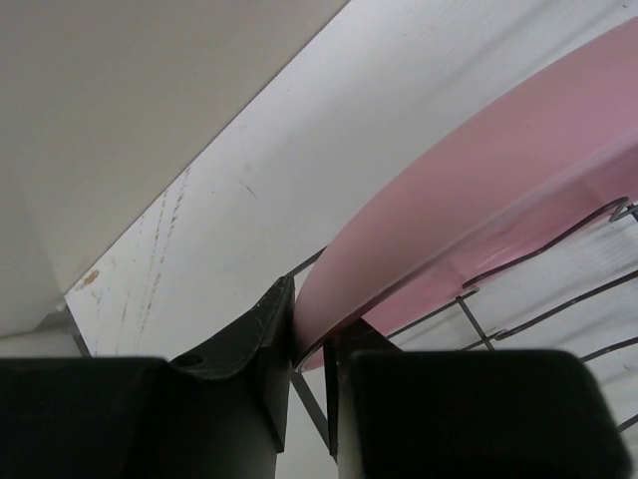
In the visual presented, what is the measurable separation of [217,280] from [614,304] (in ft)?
1.040

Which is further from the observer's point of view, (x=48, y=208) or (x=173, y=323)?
(x=173, y=323)

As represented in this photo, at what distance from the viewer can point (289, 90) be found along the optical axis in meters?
0.339

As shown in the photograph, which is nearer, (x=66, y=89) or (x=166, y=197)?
(x=66, y=89)

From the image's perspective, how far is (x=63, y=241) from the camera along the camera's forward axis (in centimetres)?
38.3

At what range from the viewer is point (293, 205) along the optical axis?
0.342 metres

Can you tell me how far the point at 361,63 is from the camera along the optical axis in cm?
31.2

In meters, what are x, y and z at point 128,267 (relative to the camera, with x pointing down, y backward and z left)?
(0.025, -0.429, 0.214)

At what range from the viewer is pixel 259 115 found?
352 mm

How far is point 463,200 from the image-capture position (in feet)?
0.248

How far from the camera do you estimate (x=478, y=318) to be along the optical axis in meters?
0.282

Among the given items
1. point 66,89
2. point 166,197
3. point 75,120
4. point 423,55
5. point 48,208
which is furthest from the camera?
point 166,197

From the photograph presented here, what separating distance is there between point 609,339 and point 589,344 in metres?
0.012

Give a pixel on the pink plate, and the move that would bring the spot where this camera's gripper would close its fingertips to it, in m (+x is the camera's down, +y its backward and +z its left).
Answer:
(478, 200), offset (-0.025, 0.076, -0.036)

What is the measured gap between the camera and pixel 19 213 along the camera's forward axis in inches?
12.38

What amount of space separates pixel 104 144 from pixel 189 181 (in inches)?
3.78

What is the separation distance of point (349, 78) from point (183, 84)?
0.130m

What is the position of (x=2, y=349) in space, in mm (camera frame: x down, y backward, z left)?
(129, -477, 395)
